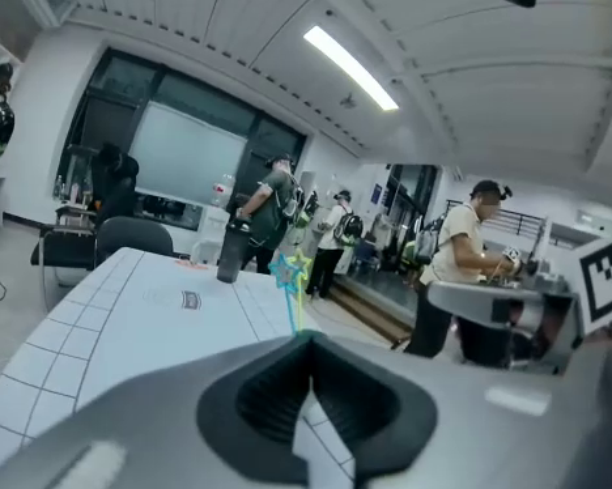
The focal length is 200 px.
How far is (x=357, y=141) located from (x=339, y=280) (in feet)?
9.058

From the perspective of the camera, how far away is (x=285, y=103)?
8.725 ft

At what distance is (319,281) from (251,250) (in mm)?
1412

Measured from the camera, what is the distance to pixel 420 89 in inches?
61.64

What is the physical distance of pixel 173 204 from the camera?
104.88 inches

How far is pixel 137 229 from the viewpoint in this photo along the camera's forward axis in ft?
2.995

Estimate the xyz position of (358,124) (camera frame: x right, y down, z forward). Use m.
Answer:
(0.905, -2.045, 2.991)

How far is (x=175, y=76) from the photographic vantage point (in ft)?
6.658

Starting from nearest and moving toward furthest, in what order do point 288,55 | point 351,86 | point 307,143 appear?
point 288,55 < point 351,86 < point 307,143

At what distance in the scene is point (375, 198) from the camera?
4.487 metres

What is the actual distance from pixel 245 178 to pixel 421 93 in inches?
108.31

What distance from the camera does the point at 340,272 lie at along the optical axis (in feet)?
12.198

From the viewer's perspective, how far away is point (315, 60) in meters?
1.790

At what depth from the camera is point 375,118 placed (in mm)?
2621

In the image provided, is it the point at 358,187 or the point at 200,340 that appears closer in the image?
the point at 200,340

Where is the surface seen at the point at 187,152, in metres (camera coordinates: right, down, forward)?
(-1.768, -1.366, 2.521)

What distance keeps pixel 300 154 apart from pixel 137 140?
262.9 centimetres

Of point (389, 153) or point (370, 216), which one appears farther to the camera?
point (370, 216)

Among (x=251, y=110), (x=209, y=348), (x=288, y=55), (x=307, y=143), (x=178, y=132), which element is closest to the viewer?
(x=209, y=348)

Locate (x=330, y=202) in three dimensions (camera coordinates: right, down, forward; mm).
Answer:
(400, -702, 3194)

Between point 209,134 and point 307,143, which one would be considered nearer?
point 209,134

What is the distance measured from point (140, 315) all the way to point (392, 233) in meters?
5.250

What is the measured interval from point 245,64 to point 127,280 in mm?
3119
